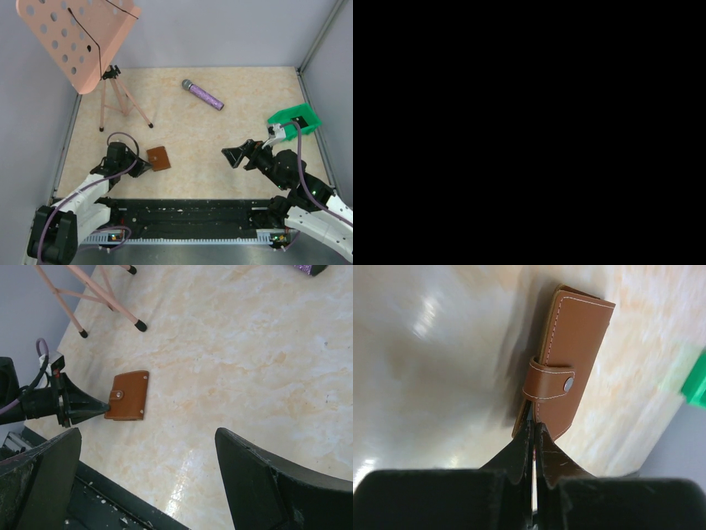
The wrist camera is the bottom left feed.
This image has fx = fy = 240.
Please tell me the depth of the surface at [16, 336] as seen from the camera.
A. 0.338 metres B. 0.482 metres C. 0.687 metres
C. 0.687 metres
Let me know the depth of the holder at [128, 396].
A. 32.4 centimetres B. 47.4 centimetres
B. 47.4 centimetres
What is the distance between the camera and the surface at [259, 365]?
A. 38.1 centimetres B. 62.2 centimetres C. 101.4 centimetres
A. 38.1 centimetres
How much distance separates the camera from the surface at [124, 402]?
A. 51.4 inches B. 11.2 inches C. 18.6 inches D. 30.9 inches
C. 18.6 inches
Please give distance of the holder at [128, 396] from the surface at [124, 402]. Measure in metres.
0.014 metres
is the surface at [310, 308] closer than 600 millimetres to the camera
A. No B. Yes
B. Yes
